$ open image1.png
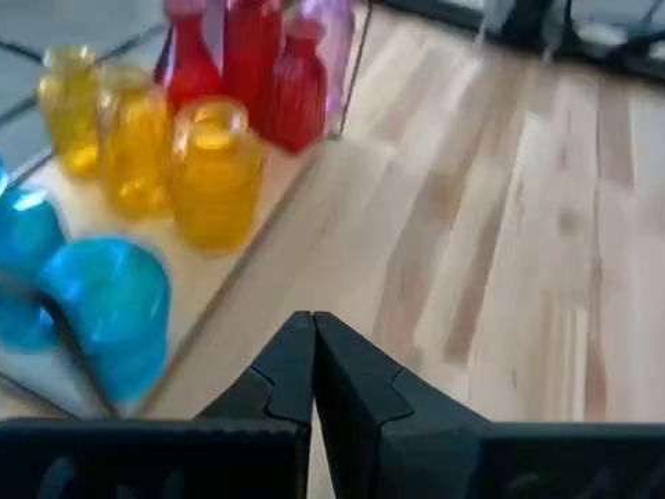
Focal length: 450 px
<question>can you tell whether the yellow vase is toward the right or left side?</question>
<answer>left</answer>
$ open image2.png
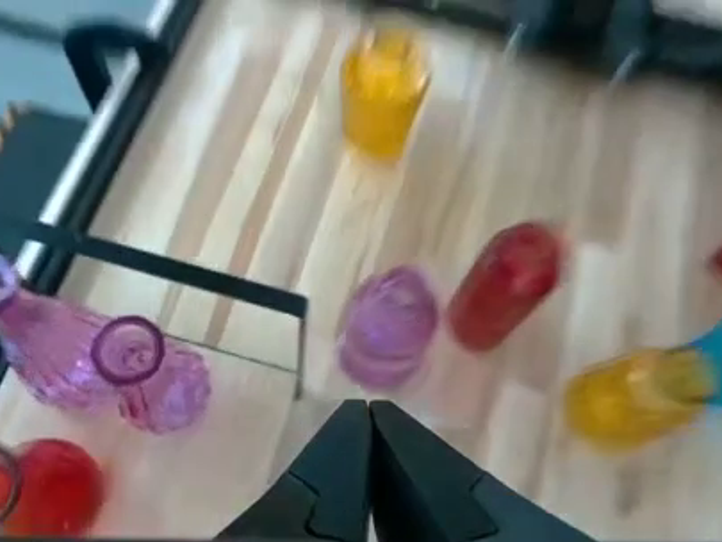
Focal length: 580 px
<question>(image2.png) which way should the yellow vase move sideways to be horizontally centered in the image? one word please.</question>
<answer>left</answer>
